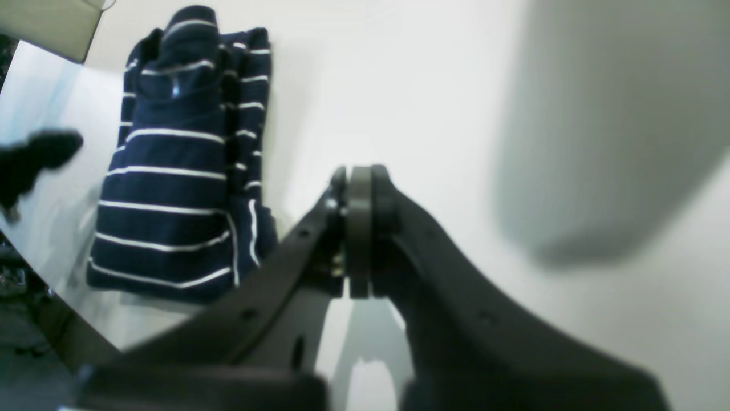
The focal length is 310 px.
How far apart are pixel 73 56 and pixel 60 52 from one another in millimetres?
16

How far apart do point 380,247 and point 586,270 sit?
0.362 feet

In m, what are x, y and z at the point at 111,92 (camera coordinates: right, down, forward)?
(-0.363, -0.162, 0.443)

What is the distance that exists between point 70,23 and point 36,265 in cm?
39.8

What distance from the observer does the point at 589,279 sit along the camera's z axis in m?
0.142

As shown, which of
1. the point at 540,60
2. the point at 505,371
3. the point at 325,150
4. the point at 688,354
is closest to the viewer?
the point at 505,371

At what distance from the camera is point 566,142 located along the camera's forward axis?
0.509 ft

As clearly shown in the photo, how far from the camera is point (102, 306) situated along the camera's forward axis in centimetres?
35.5

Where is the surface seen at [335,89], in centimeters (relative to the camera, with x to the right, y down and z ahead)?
(-2.2, -8.8, 23.5)

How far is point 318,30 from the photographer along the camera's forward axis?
0.255m

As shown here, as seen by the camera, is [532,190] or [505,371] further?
[532,190]

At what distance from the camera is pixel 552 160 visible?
0.514ft

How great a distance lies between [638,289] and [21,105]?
3.517ft

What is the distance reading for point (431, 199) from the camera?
185 millimetres

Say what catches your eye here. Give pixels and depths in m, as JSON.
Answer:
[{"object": "shirt", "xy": [171, 171], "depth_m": 0.238}]

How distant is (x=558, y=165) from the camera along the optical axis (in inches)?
6.11

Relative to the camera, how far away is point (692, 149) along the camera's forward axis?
0.432ft

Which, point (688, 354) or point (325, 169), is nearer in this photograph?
point (688, 354)
